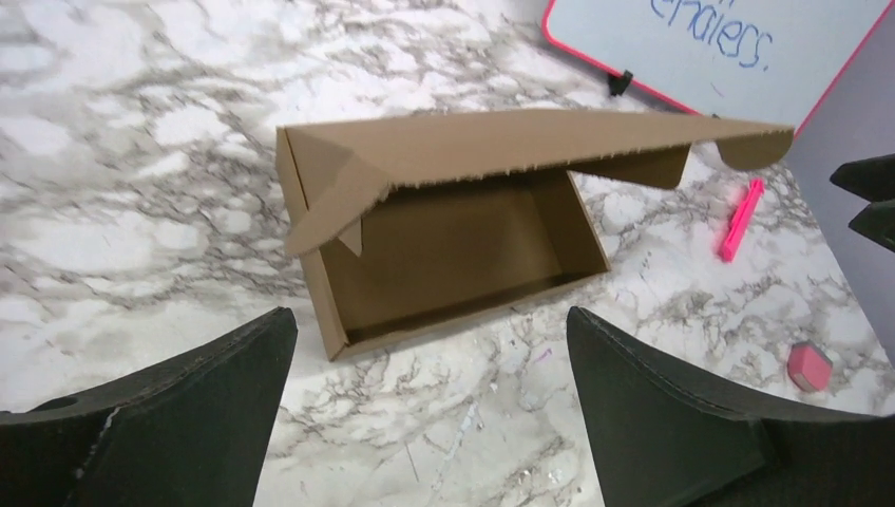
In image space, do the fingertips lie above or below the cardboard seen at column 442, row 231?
below
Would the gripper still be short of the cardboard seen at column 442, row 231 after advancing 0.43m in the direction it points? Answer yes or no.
no
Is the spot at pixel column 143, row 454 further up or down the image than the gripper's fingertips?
down
